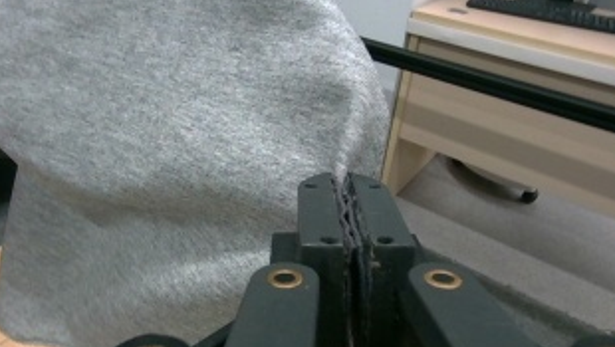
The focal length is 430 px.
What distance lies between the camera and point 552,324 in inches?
48.72

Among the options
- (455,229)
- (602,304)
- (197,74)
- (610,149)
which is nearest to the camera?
(197,74)

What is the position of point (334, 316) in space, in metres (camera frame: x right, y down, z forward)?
(0.005, 0.028, 0.083)

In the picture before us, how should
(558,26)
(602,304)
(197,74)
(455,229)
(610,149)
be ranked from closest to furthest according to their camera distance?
(197,74) < (610,149) < (558,26) < (602,304) < (455,229)

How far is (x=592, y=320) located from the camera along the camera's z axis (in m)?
1.259

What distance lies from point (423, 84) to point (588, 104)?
1.952 feet

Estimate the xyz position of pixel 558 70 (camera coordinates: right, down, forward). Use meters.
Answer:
(0.624, -0.256, 1.078)

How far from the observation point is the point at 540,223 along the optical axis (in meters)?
1.628

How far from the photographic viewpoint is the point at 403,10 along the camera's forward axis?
4.112 feet

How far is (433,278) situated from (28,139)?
0.180 m

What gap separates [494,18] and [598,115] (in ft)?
1.815

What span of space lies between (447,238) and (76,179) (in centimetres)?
148.9

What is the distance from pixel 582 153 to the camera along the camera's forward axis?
1153mm

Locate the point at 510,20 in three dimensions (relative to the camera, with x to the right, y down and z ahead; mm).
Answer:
(575, -432, 1229)

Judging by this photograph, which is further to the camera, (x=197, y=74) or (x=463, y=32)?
(x=463, y=32)

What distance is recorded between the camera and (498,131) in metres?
1.266

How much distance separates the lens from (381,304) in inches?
3.18

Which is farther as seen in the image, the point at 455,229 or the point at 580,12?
the point at 455,229

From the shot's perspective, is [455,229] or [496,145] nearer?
[496,145]

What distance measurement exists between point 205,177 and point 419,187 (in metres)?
1.699

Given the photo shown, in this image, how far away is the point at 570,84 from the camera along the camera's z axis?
108.3 centimetres

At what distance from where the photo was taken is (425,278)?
7.1cm

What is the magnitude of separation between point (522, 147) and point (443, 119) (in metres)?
0.243
